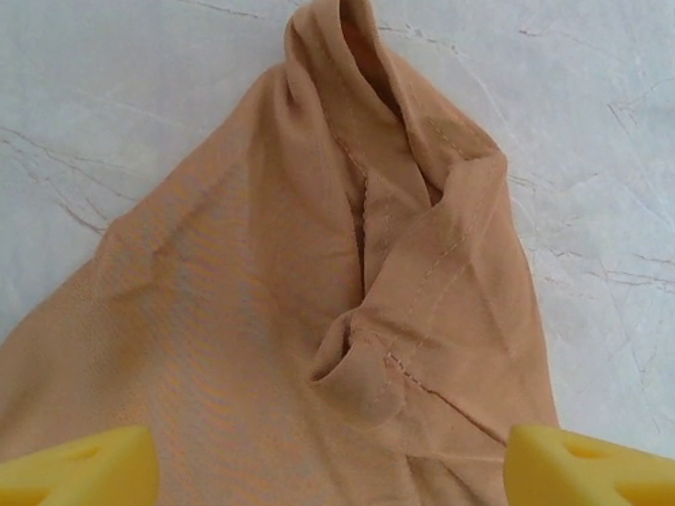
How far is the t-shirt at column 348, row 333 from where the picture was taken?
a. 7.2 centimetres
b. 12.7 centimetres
b. 12.7 centimetres
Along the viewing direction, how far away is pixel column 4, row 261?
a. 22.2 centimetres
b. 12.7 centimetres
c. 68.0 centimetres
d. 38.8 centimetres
b. 12.7 centimetres
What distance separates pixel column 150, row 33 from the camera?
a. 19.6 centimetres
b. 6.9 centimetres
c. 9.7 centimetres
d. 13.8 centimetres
d. 13.8 centimetres
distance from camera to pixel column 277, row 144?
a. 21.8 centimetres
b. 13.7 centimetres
b. 13.7 centimetres
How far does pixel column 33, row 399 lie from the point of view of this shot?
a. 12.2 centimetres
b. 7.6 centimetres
a. 12.2 centimetres
